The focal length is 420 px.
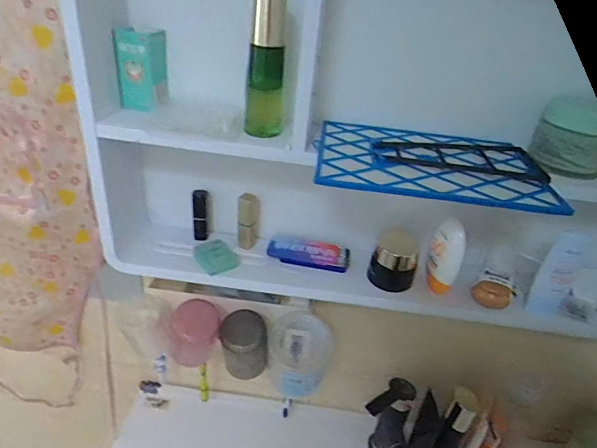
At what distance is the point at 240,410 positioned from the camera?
0.777 meters

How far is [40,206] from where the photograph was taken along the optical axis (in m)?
0.604

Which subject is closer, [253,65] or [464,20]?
[464,20]

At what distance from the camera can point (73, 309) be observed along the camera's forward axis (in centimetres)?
72.8

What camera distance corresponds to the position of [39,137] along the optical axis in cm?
55.9

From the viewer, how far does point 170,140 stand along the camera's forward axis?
0.444 metres

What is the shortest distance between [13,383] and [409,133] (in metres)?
0.891

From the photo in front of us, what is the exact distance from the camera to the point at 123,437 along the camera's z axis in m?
0.731

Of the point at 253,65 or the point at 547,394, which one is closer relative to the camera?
the point at 253,65

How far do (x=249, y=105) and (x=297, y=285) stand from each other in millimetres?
225

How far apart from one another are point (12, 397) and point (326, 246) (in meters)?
0.752

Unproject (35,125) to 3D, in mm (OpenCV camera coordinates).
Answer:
(-344, -129, 553)

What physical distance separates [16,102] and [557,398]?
2.884 feet

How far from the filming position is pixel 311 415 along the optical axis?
0.789 meters

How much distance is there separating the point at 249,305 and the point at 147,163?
0.248 meters

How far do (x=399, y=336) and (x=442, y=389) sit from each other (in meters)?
0.138

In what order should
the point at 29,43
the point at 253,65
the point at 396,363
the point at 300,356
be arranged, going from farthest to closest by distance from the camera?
the point at 396,363, the point at 300,356, the point at 29,43, the point at 253,65

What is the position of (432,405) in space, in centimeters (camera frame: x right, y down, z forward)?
(20.7, 28.0, 65.3)

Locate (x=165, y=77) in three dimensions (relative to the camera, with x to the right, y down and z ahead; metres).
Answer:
(-0.160, -0.177, 0.509)

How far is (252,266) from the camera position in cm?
55.2

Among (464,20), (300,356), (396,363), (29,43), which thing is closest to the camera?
(464,20)

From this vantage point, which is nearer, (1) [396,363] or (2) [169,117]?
(2) [169,117]

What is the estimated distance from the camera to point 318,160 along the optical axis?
0.412m
